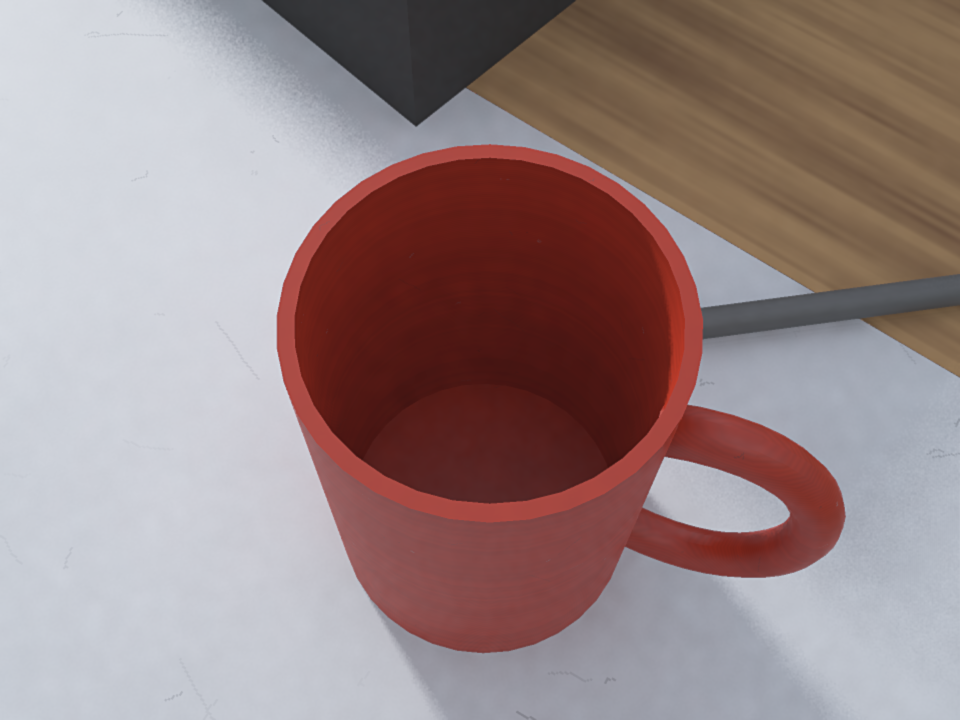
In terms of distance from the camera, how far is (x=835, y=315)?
0.291m

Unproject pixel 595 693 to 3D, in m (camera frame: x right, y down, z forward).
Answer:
(0.027, 0.078, 0.254)

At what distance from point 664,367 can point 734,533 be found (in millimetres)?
55

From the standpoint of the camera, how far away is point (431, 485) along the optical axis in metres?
0.272

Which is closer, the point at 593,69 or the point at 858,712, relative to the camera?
the point at 858,712

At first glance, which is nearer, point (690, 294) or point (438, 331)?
point (690, 294)

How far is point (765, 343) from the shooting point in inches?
11.60

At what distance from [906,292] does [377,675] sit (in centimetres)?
17.0

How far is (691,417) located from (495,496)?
91 millimetres

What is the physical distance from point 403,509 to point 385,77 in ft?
0.599

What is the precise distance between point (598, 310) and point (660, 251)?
0.040m

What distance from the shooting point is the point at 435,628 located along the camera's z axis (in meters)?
0.242

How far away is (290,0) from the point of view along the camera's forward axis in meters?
0.331

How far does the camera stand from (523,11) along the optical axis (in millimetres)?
327

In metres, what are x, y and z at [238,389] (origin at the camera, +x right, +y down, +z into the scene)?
(-0.064, 0.008, 0.287)

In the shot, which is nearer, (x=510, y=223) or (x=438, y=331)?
(x=510, y=223)

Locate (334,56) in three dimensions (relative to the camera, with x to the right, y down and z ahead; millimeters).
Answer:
(-45, -93, 334)

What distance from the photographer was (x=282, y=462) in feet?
0.914

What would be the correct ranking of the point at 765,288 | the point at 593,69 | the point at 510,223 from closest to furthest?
the point at 510,223
the point at 765,288
the point at 593,69

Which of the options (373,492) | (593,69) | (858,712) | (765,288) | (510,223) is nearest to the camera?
(373,492)

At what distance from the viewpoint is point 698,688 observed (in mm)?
255

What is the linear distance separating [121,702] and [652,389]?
14.3 cm

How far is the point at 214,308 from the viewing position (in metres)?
0.298
